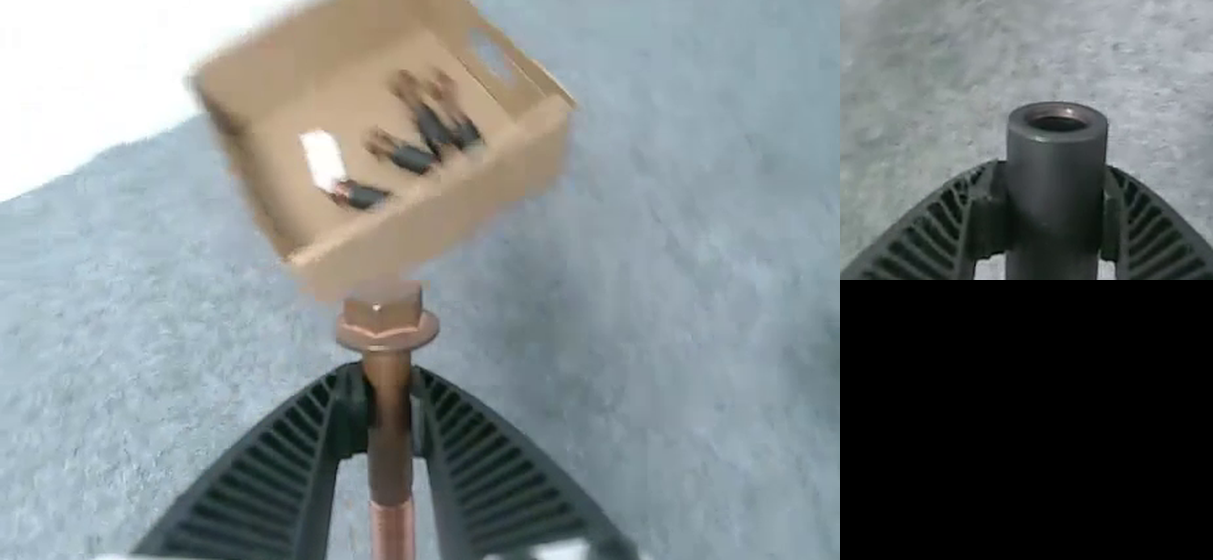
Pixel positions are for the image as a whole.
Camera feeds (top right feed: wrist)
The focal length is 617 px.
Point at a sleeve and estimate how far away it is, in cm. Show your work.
Location: (1056, 210)
Edge pixels: (1012, 203), (1102, 206)
Apparent size = √((1102 − 1012)² + (206 − 203)²) = 90 px
Real size ≈ 1.8 cm
Depth = focal length × real size ÷ apparent size = 617 × 1.8 ÷ 90 = 12.3 cm
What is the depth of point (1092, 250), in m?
0.126
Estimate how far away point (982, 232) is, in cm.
11.7
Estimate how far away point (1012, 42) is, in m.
0.258
